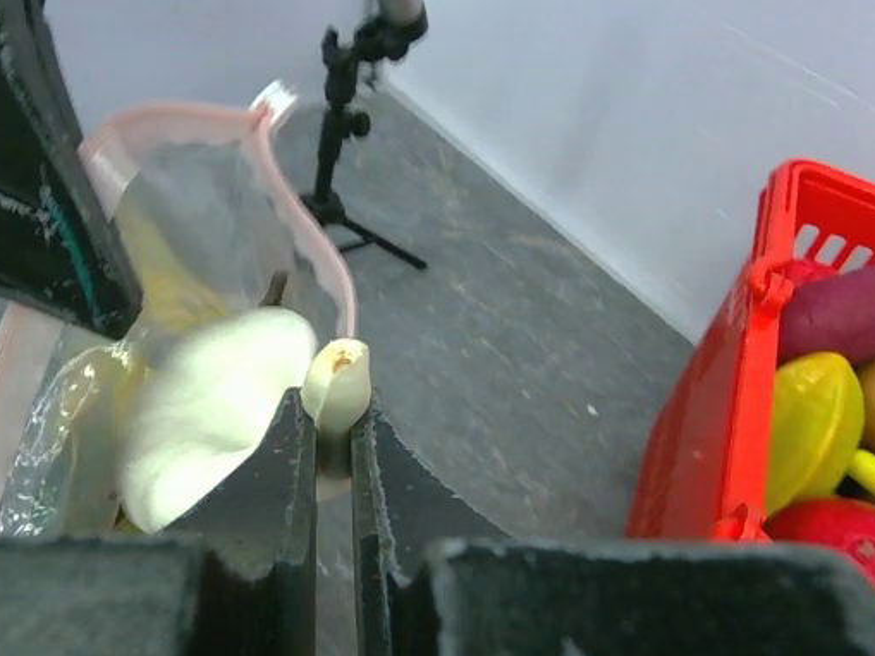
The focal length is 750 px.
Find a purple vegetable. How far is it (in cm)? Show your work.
Location: (856, 311)
Opposite edges: (849, 273), (872, 357)
Apparent size = √((872 - 849)² + (357 - 273)²) = 87 px
True size ≈ 4.4 cm
Distance from the camera = focal length × true size / apparent size = 750 × 4.4 / 87 = 37.9 cm
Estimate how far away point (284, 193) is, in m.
0.222
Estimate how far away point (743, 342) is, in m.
0.337
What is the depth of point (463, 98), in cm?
84.8
